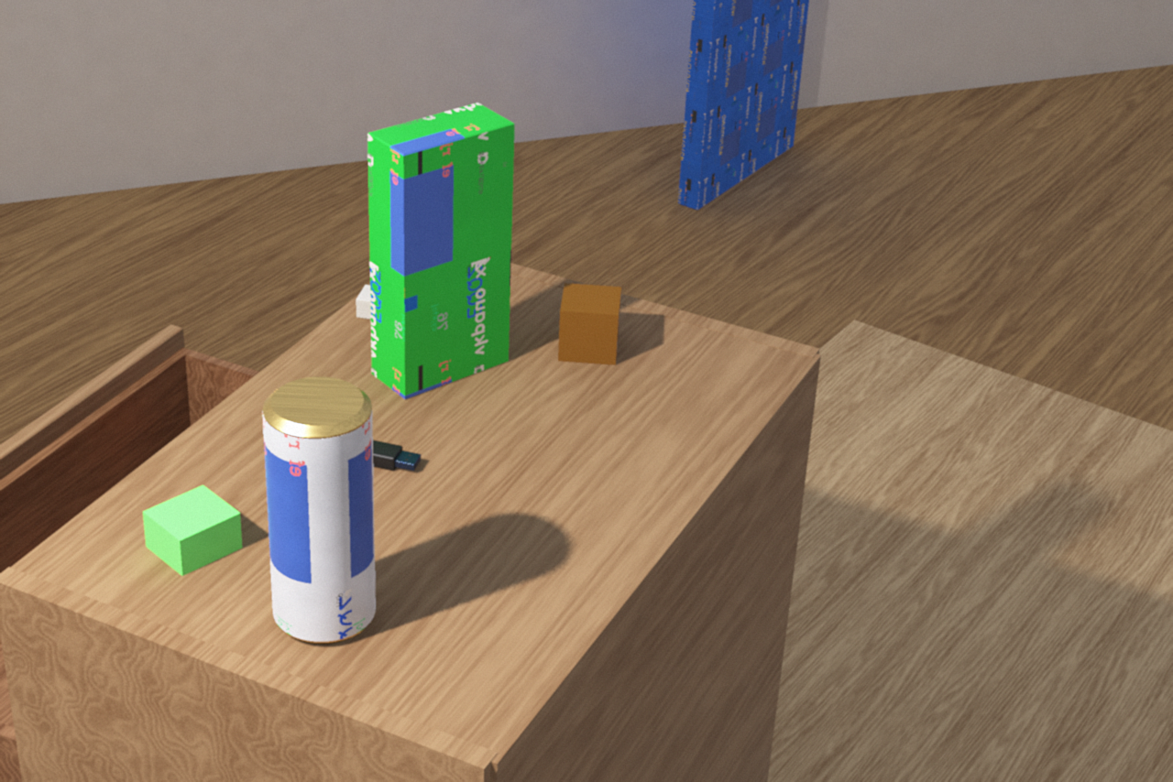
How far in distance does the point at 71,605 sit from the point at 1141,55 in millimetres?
4553

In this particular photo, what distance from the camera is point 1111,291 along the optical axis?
4065mm

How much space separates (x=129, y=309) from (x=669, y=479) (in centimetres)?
285.1

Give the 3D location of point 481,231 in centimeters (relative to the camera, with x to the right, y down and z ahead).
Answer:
(-6.4, -9.7, 117.9)

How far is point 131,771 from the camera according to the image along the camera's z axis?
3.463 feet

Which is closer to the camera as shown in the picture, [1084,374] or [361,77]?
[1084,374]

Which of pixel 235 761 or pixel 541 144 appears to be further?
pixel 541 144

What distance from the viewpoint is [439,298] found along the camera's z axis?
118.2 centimetres

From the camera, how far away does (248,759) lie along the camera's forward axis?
100.4cm

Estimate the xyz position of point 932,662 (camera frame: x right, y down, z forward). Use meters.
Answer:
(0.334, 0.262, 1.874)

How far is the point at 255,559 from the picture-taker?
1058 millimetres

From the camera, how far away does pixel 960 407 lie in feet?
7.454

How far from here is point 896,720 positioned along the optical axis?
1.801 m

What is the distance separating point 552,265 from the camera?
13.308 ft

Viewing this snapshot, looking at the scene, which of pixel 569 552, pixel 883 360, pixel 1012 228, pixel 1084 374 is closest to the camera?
pixel 569 552

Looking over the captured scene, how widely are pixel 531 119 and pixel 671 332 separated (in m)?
3.319

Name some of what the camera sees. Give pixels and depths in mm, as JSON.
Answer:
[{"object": "can", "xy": [321, 508], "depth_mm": 950}, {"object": "cube", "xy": [589, 323], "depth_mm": 1233}]

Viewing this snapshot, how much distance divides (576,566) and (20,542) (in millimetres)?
505
